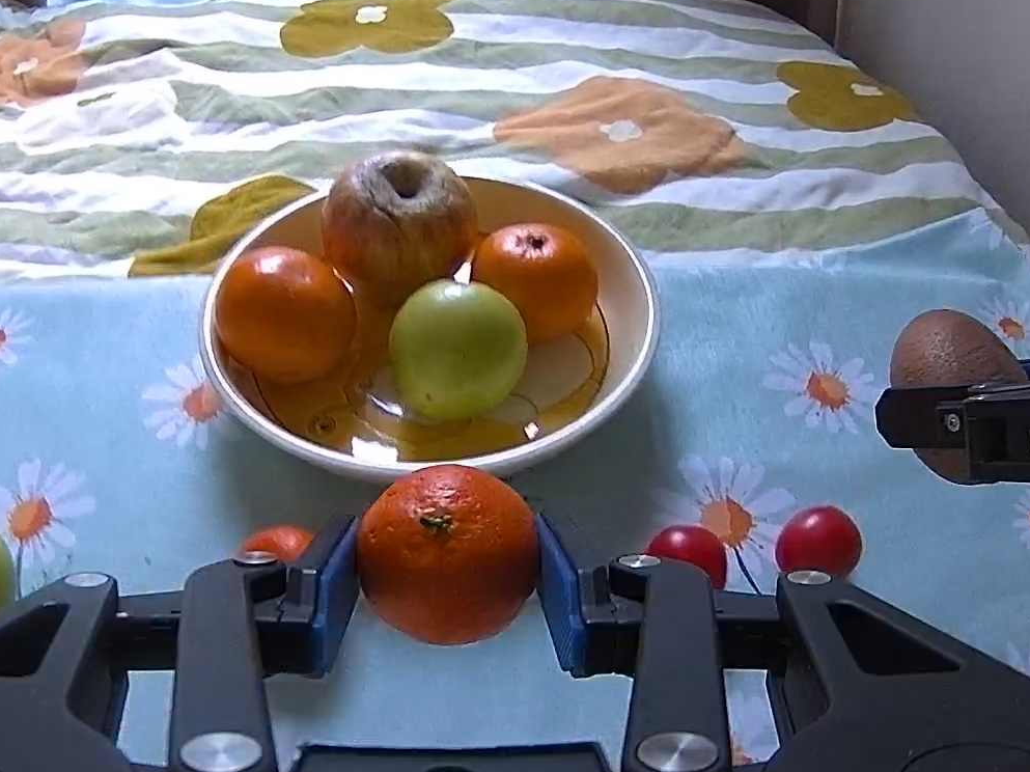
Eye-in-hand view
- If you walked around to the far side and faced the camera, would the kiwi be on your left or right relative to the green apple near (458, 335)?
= left
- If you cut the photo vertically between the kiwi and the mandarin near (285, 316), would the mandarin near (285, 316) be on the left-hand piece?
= yes
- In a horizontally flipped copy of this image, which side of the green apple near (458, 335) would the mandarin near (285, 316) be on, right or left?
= right
